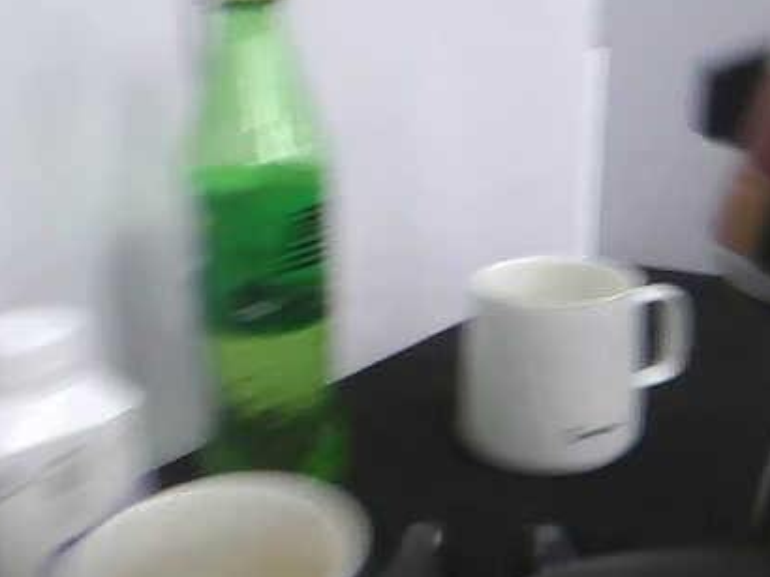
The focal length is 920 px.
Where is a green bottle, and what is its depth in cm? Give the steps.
Position in the image: (260, 164)
Opposite edges: (202, 216), (321, 212)
Size in the image = √((321 − 202)² + (216 − 212)²) = 119 px
Actual size ≈ 4.6 cm
Depth = focal length × actual size ÷ size in the image = 920 × 4.6 ÷ 119 = 35.6 cm
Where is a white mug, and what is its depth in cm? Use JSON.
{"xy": [556, 380], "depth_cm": 44.2}
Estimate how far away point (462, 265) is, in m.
0.671
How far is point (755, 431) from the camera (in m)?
0.494
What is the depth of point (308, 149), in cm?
37.0
